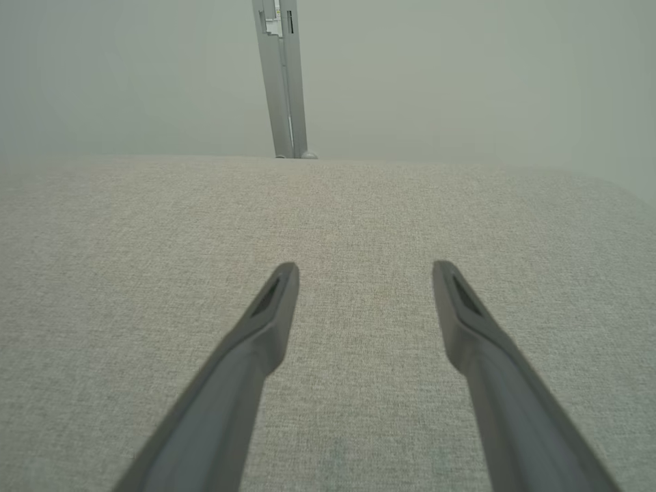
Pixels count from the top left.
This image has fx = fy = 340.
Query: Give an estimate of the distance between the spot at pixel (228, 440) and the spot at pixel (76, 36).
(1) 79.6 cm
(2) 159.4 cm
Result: 1
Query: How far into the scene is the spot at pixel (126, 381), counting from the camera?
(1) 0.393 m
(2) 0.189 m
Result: 2
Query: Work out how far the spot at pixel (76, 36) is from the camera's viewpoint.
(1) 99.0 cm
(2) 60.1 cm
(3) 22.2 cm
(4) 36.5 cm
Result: 2
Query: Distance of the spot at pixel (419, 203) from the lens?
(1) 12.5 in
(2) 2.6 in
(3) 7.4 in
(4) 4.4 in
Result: 1
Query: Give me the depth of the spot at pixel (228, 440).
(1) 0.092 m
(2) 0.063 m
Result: 2
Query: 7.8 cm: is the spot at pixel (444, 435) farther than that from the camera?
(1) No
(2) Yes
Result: 2
